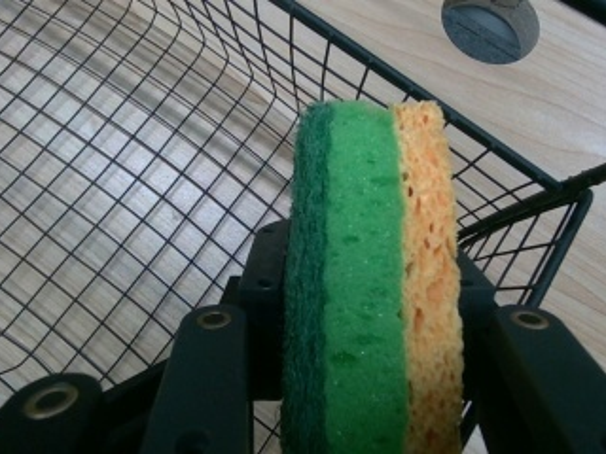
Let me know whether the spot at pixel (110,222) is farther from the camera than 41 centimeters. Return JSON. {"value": false}
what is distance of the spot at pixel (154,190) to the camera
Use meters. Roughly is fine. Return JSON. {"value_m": 0.17}
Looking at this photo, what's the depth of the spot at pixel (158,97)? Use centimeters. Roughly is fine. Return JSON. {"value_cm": 18}
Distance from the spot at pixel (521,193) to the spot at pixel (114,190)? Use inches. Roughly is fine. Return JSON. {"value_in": 7}
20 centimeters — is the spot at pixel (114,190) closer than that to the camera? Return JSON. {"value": true}
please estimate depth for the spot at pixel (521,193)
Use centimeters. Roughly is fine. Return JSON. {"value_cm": 18}
